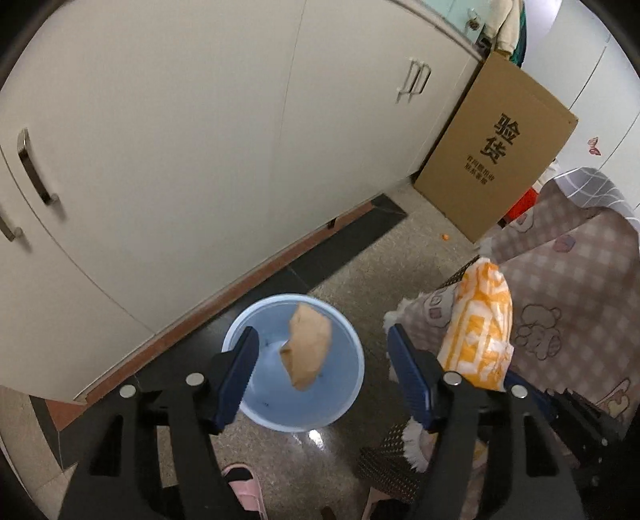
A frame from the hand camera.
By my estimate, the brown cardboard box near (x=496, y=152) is 29.4 inches from the camera.
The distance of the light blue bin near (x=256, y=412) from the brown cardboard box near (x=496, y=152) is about 46.0 inches.
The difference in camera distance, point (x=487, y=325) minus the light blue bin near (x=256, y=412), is -9.6 inches.
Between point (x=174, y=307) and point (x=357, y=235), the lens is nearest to point (x=174, y=307).
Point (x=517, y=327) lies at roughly 8.0 inches from the camera.
